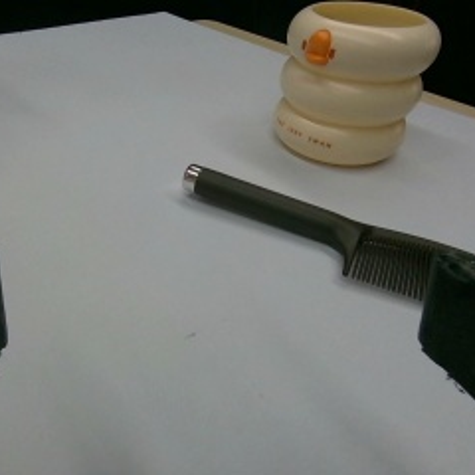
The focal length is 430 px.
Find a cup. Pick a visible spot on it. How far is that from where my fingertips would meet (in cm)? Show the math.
Where the fingertips would meet: pixel (209, 262), depth ≈ 11.2 cm
Cup: pixel (363, 44), depth ≈ 27.3 cm
Ahead = object depth - fingertip depth = 27.3 - 11.2 = 16.1 cm
Right of the fingertips ≈ 11.1 cm
Down from the fingertips ≈ -12.9 cm
Straight-line distance = √(ahead² + right² + down²) = √(16.1² + 11.1² + (-12.9)²) = 23.4 cm
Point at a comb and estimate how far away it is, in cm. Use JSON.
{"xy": [386, 256], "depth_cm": 23.6}
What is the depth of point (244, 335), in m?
0.207
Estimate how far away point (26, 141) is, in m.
0.351
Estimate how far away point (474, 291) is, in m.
0.076
